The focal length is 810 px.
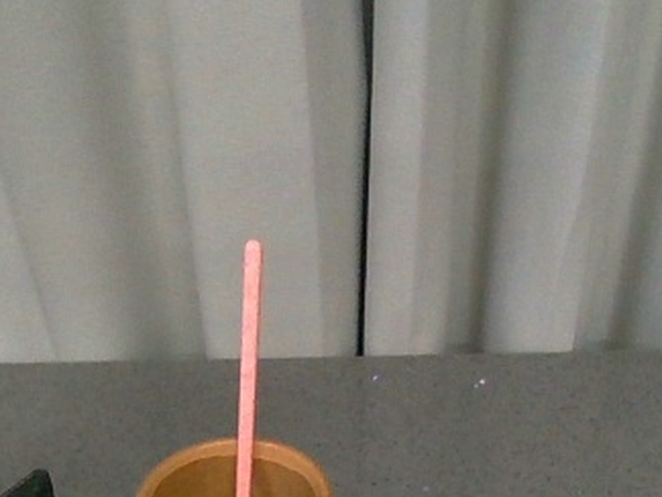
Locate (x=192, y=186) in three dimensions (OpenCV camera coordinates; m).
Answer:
(-0.101, -0.044, 0.593)

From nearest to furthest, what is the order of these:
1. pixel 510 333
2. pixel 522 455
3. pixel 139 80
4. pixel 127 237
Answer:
pixel 522 455
pixel 139 80
pixel 127 237
pixel 510 333

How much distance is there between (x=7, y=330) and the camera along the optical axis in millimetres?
641

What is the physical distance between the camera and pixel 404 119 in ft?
1.872

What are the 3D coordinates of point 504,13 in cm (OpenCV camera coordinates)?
(12.1, -16.5, 58.8)

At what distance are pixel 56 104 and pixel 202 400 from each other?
0.772 ft

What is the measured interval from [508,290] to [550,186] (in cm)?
9.8

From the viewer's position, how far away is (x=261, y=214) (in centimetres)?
59.8

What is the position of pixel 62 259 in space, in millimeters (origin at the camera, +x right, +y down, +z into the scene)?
(-204, 9, 610)

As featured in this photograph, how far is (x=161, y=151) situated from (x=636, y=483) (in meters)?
0.407

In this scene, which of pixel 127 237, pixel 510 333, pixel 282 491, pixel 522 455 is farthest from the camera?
pixel 510 333

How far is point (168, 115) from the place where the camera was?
1.968ft

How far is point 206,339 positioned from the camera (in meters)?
0.662

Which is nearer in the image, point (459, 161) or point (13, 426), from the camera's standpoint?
point (13, 426)

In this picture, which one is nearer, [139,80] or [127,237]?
[139,80]

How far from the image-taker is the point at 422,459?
54.2 cm

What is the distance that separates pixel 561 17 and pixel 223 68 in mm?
229

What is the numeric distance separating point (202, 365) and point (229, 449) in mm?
294

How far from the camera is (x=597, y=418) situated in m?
0.583

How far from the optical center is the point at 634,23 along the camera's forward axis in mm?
568

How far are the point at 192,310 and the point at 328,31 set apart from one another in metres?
0.258

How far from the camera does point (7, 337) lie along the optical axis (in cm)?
64.3
